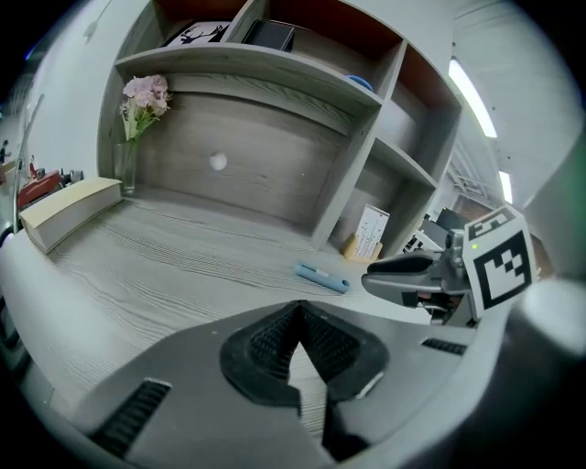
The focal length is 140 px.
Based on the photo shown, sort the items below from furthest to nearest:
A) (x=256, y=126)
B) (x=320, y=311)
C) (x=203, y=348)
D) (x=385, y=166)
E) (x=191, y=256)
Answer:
(x=385, y=166), (x=256, y=126), (x=191, y=256), (x=320, y=311), (x=203, y=348)

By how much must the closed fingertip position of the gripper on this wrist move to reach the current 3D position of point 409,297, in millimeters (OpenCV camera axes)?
(111, 13, 2)

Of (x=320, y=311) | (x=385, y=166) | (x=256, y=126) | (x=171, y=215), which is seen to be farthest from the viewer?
(x=385, y=166)

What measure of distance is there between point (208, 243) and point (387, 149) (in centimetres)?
39.1

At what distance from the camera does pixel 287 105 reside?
253 mm

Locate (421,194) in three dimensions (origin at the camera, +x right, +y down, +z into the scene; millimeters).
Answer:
(361, -111, 305)

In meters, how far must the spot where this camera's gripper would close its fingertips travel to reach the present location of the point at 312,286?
0.112

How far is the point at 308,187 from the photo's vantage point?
372mm

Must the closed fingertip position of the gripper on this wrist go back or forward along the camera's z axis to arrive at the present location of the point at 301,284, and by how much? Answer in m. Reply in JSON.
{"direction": "forward", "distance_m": 0.102}

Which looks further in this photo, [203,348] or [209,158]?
[209,158]

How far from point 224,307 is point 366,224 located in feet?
1.099

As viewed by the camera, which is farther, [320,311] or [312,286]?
[312,286]

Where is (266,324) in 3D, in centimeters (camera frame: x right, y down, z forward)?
(-1.5, 5.0, 6.8)

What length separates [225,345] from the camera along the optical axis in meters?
0.045

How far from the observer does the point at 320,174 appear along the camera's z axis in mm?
357

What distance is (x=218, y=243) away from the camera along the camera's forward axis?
0.223 metres

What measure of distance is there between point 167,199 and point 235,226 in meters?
0.211

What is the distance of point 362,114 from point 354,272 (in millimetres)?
362

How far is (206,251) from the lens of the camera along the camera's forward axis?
0.197 metres

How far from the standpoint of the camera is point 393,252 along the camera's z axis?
1.223 feet

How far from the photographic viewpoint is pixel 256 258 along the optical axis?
0.226 metres

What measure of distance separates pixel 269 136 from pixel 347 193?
0.775 ft

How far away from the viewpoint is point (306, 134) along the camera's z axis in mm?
303

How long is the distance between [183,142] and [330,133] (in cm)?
39.0

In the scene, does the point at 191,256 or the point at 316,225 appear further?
the point at 316,225

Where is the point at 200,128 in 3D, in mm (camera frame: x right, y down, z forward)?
(-244, -270, 263)

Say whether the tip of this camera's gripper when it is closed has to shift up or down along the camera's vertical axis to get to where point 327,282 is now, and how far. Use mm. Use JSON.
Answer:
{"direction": "down", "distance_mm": 29}
